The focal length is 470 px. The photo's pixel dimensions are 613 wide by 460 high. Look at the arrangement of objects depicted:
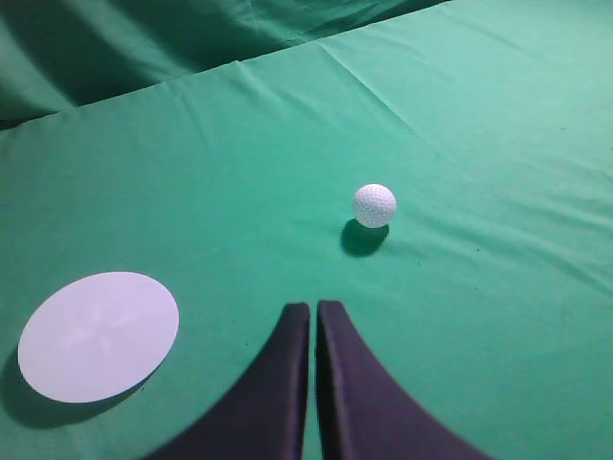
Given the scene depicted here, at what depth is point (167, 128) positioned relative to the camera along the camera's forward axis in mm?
610

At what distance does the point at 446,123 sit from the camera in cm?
55.5

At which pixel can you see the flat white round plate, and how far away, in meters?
[99,333], 0.381 meters

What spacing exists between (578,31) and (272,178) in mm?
517

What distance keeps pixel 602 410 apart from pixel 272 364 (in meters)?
0.310

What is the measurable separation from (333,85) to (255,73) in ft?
0.419

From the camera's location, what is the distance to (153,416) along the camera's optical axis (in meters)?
0.333

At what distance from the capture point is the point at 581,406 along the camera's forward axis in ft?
1.009

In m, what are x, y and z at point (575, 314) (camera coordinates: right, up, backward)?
(0.201, -0.075, -0.356)

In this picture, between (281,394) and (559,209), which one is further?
(559,209)

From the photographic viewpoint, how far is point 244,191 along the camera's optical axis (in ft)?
1.650

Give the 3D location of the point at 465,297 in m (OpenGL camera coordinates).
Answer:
(0.126, -0.066, -0.377)

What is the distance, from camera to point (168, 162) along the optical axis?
555mm

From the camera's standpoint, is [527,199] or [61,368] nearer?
[61,368]

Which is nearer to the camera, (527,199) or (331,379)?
(331,379)

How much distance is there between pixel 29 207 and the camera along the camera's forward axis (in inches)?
20.44

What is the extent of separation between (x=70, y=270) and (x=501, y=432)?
0.382 metres

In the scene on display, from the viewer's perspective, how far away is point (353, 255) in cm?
42.1
